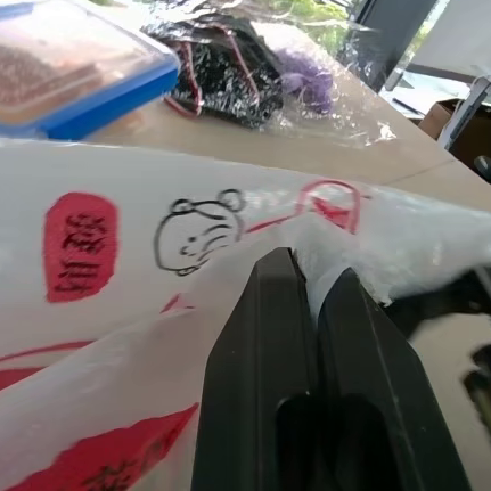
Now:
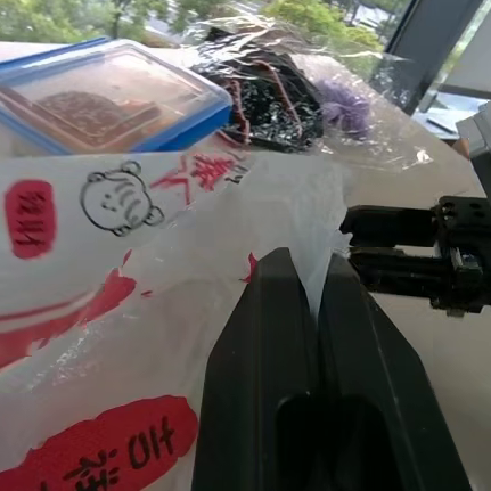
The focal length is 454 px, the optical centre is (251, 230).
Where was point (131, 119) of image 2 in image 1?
[58, 78]
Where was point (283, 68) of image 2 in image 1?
[240, 33]
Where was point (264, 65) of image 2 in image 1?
[220, 28]
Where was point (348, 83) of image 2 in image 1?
[311, 53]
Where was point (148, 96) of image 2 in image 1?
[82, 54]
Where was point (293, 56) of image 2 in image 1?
[253, 22]
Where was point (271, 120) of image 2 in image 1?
[226, 88]
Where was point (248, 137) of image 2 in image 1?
[200, 106]
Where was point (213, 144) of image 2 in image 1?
[160, 112]
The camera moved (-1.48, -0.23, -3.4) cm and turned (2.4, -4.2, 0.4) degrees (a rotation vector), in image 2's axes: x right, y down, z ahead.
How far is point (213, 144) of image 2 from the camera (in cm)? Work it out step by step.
Match in image 1: (160, 112)
Lens distortion: small
Corrected for the turn = (160, 112) rotated by (-2.4, 4.2, -0.4) degrees = (194, 134)
Shift in x = 194 - 213 = -19 px
Pixels from centre = 194 - 251 = -57 px
Depth = (focal length · move right - pixels from centre · move ahead) / shift = (454 · (-1.48) - (-57) · (-3.4)) / (-19) = (-671.92 - 193.8) / (-19) = -865.72 / (-19) = 45.6 cm
